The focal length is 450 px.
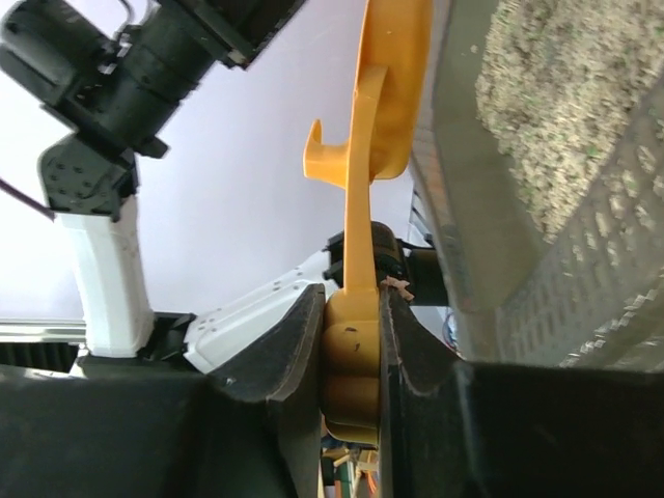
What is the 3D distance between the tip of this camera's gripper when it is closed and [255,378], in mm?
75

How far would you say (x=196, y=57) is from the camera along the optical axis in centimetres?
34.2

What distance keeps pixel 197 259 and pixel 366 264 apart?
2.312 ft

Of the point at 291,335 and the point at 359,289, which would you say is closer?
the point at 291,335

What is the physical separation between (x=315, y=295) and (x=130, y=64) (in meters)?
0.30

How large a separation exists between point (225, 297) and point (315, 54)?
452 millimetres

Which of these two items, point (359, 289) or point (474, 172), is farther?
point (474, 172)

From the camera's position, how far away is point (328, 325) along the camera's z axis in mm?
121

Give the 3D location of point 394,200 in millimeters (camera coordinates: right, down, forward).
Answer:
(111, -85, 778)

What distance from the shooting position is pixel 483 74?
404mm

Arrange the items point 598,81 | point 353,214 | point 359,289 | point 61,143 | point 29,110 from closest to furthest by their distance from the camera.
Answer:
point 359,289 → point 353,214 → point 598,81 → point 61,143 → point 29,110

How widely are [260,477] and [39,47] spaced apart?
380 mm

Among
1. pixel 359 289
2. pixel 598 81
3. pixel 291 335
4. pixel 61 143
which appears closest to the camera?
pixel 291 335

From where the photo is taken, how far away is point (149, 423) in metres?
0.04

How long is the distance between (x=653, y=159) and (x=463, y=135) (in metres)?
0.29

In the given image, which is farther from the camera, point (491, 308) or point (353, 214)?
point (491, 308)

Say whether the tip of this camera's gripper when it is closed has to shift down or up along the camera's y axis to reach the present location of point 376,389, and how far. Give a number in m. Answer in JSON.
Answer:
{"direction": "down", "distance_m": 0.019}

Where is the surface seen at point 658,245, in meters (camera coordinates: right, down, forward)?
(0.101, -0.001, 0.133)

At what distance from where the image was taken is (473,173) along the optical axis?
1.266 feet

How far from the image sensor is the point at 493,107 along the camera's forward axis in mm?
400

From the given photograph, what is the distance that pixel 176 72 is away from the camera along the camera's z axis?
1.137 ft

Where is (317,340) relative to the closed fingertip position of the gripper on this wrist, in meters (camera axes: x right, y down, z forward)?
(-0.009, 0.006, -0.038)

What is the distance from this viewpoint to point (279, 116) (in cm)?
70.0

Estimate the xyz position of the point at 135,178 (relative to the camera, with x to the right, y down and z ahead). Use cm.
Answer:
(-18.1, -6.5, 41.7)

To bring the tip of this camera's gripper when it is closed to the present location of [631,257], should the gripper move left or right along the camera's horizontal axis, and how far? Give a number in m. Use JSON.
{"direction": "right", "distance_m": 0.095}

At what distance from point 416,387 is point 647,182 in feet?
0.41

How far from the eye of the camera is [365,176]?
16.9 centimetres
